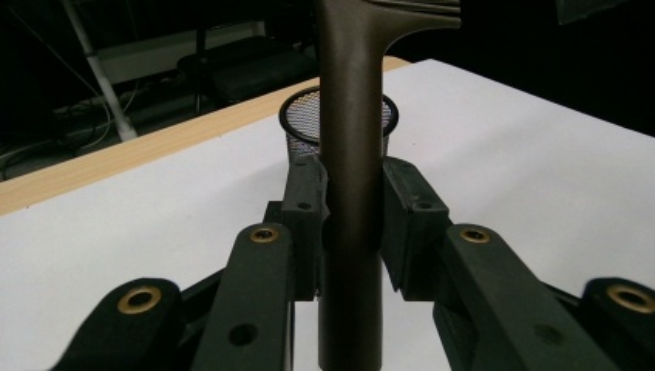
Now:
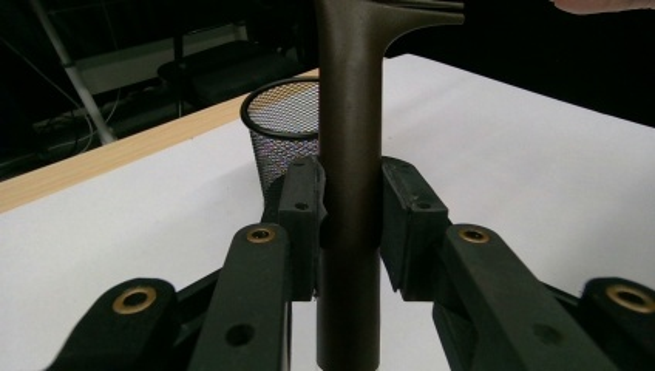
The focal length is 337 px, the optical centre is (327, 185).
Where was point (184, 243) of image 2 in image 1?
[215, 240]
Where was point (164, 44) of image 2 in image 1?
[184, 36]
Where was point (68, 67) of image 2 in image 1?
[90, 56]
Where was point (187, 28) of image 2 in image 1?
[210, 23]
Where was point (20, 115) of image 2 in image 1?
[43, 101]
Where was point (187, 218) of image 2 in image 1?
[218, 215]
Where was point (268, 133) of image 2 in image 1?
[303, 138]
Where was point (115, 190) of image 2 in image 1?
[147, 184]
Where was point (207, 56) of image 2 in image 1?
[227, 51]
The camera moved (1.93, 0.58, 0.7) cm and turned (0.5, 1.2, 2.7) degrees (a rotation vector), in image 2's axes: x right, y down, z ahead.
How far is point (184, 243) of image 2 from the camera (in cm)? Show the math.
Match in image 1: (215, 240)
Lens distortion: small
Corrected for the turn = (215, 240) rotated by (-0.5, -1.2, -2.7) degrees = (210, 249)
Parallax in x = 210 − 184 = 26 px
Pixels from centre = 210 − 327 = -117 px
Depth = (focal length × move right − pixels from centre × move ahead) ÷ parallax = (337 × 1.93 − (-117) × 0.7) ÷ 26 = (650.41 − (-81.9)) ÷ 26 = 732.31 ÷ 26 = 28.2 cm
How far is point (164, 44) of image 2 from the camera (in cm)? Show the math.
Match in image 1: (184, 36)
Lens distortion: small
Corrected for the turn = (184, 36) rotated by (-0.5, -1.2, -2.7) degrees = (169, 45)
Parallax in x = 169 − 164 = 5 px, too small to triangulate
Estimated depth ≈ 144.9 cm
